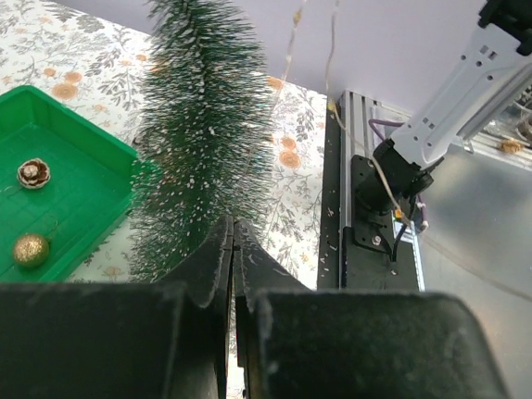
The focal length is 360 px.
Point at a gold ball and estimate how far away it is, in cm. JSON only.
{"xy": [32, 246], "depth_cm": 40.1}
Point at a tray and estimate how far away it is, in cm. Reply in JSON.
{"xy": [19, 126], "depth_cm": 52.9}
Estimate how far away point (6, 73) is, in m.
0.601
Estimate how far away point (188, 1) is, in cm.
20.8
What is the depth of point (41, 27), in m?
0.698
